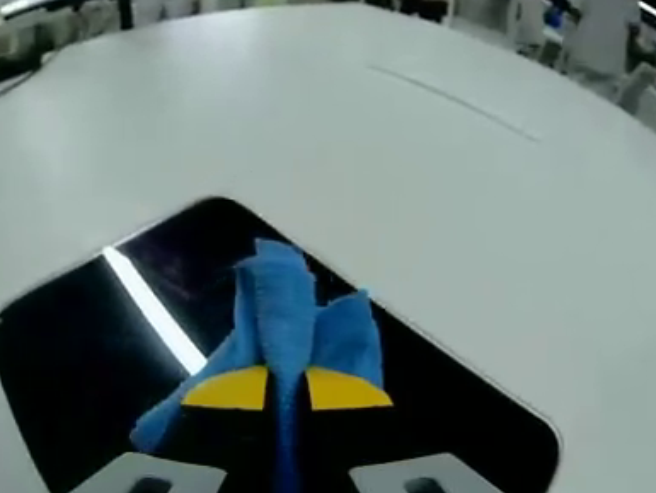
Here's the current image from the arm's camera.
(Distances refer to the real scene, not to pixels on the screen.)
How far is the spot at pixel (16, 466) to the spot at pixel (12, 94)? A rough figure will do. about 18 inches
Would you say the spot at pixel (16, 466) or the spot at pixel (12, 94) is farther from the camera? the spot at pixel (12, 94)
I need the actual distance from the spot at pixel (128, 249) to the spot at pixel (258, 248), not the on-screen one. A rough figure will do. about 3 inches
